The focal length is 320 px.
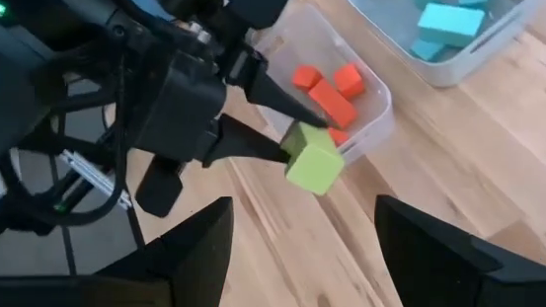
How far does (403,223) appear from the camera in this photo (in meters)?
0.085

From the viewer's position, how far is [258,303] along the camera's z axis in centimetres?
44.4

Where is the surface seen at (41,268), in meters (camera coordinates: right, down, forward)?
(-1.694, 0.840, 2.348)

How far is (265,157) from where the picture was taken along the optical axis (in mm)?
250

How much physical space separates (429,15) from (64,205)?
2.620 ft

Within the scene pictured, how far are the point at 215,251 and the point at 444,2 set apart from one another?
44.9 centimetres

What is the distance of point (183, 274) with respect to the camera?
0.063 meters

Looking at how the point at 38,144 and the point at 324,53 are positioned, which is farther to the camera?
the point at 38,144

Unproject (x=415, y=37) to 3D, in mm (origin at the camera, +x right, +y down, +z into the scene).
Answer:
(185, -151, 411)

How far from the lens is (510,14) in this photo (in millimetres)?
294

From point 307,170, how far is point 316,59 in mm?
317

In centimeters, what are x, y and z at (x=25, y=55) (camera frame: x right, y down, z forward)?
(-9.7, -3.8, 12.5)

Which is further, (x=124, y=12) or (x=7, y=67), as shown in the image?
(x=124, y=12)

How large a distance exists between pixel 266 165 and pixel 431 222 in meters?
0.409

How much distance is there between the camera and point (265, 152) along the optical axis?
0.813 feet

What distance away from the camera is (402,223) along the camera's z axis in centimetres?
8.6

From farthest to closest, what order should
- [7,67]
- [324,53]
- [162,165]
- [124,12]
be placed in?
[324,53]
[162,165]
[124,12]
[7,67]

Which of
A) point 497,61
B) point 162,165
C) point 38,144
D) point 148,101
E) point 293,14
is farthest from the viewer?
point 38,144

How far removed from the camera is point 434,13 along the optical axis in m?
0.360

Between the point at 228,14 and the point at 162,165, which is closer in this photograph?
the point at 228,14

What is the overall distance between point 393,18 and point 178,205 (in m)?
0.450

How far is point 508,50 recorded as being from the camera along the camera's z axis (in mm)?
356

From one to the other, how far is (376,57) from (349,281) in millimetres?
296
